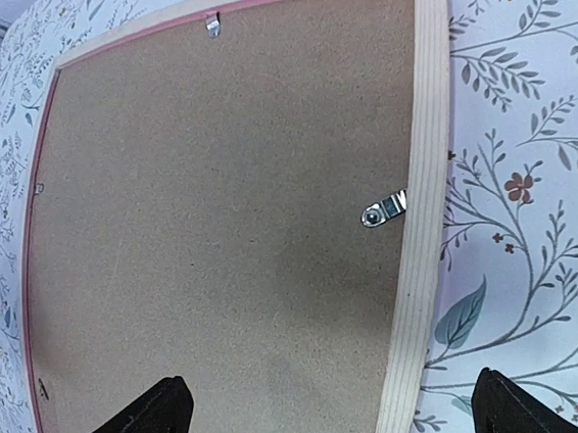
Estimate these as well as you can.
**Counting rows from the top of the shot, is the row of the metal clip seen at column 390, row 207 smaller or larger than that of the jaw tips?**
smaller

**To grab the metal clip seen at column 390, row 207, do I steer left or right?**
right

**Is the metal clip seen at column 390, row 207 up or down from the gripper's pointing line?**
up

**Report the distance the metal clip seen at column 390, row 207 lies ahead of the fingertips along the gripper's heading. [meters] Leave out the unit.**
0.061

